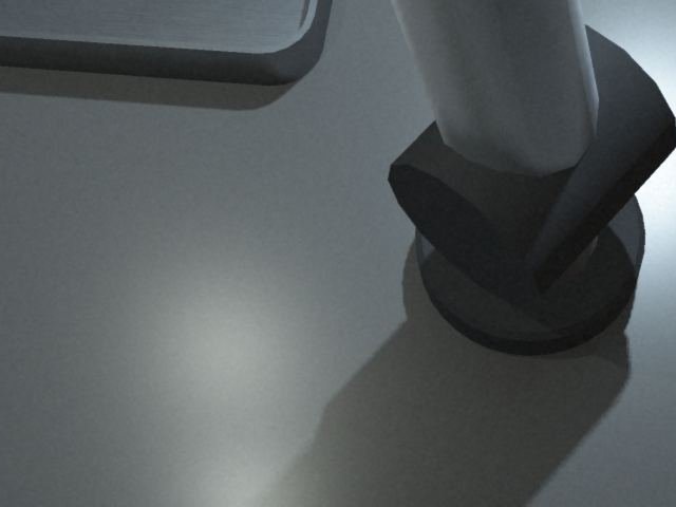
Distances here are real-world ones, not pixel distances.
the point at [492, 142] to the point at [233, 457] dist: 275 millimeters
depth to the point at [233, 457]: 710 millimeters
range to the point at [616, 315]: 701 millimeters
